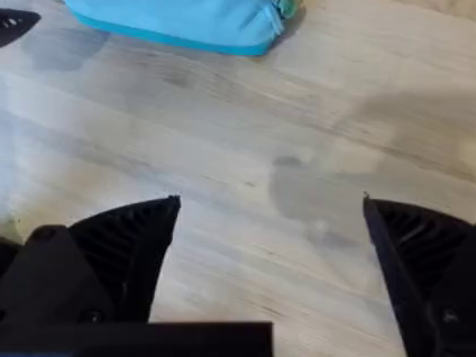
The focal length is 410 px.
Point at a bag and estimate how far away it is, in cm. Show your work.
Pixel: (213, 12)
Edge pixels: (75, 14), (292, 14)
Size in the image = 292 - 75 = 217 px
Real size: about 20.4 cm
Depth = focal length * real size / size in the image = 410 * 20.4 / 217 = 38.5 cm
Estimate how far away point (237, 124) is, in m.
0.425
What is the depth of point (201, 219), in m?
0.447
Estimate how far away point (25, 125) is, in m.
0.477
